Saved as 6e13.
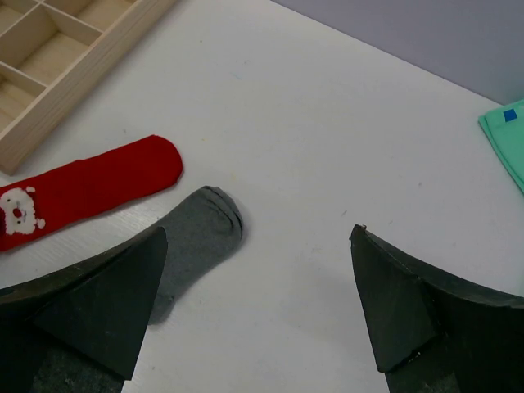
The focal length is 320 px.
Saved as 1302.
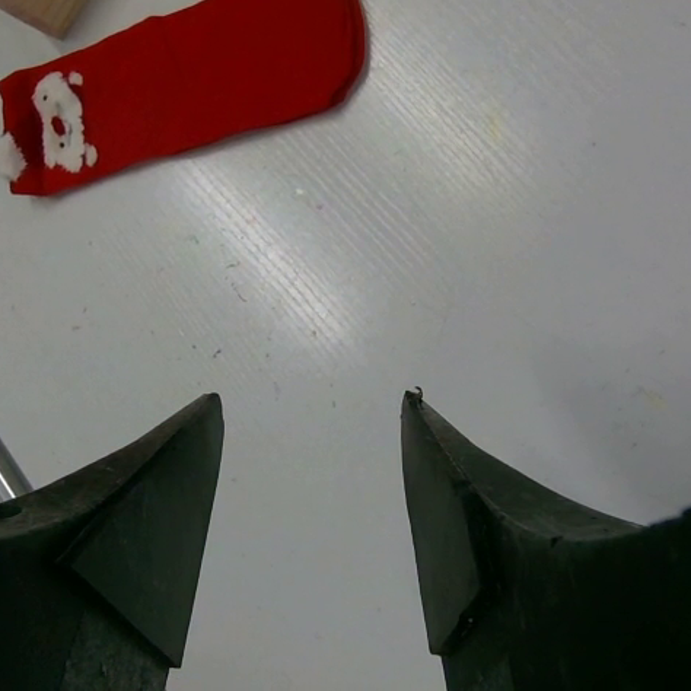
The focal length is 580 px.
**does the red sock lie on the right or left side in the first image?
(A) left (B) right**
(A)

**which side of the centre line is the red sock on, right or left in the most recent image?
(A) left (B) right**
(A)

